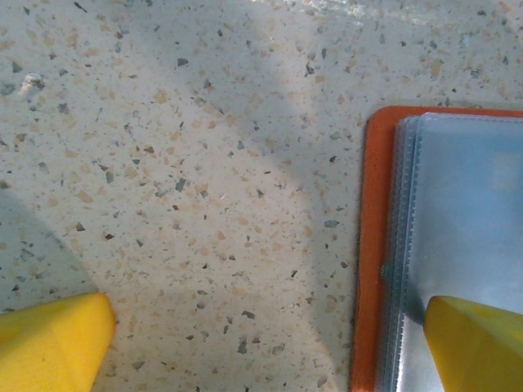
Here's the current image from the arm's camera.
What lateral offset do the fingertips have to make up to be aligned with the card holder at pixel <372, 245>? -> Right 1.3 inches
If we only count the gripper's forward direction, how far is the card holder at pixel <372, 245> from the fingertips? -> Roughly 0.6 inches
I'd like to know the vertical offset, gripper frame, from my fingers' line to the card holder at pixel <372, 245>. -> Up 0.5 inches
